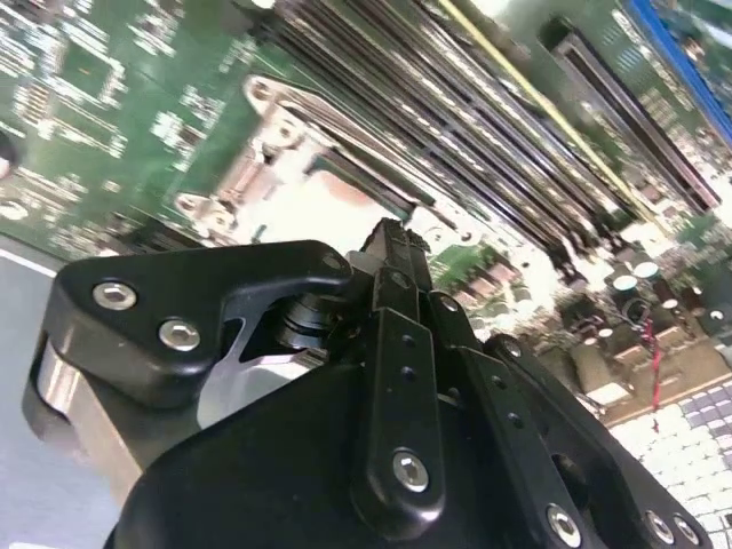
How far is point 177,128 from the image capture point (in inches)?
5.97

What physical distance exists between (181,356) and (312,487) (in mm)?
27

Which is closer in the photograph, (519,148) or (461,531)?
(461,531)

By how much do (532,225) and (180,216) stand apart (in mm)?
137

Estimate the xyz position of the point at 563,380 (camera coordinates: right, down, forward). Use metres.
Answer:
(0.097, 0.052, 0.220)

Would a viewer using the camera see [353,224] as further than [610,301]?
No

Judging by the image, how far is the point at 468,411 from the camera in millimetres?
88

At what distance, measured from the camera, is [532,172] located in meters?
0.16

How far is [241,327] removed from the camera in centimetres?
9.3

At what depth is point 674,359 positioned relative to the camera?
0.675 ft

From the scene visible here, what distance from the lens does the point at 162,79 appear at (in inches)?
5.52

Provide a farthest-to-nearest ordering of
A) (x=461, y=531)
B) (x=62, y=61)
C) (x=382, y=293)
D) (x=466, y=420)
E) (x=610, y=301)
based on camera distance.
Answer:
(x=610, y=301), (x=62, y=61), (x=382, y=293), (x=466, y=420), (x=461, y=531)

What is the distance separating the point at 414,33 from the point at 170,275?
96 millimetres

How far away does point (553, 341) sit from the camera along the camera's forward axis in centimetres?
22.9

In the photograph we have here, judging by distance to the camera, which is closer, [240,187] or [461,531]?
[461,531]

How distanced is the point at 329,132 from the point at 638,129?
97 millimetres

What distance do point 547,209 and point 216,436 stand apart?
0.482 ft

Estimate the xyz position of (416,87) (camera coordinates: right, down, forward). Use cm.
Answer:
(1.6, -5.7, 13.9)

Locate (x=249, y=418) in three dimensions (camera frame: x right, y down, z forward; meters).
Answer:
(-0.017, 0.022, 0.067)

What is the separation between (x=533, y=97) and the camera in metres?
0.14

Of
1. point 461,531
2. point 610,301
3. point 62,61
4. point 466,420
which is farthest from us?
point 610,301

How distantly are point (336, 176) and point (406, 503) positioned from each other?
4.62 inches

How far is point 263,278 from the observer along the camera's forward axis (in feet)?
0.30
